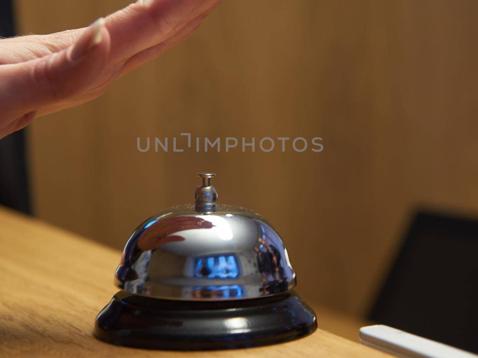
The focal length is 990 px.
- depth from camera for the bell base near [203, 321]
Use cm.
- 37.4 cm.
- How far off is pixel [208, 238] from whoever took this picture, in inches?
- About 15.0 in from the camera.
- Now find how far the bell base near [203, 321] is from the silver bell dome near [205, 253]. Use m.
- I get 0.026 m.
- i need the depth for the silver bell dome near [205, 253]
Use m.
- I'd estimate 0.376 m.
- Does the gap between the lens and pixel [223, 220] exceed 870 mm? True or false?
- False.
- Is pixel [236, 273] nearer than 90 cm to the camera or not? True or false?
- True.
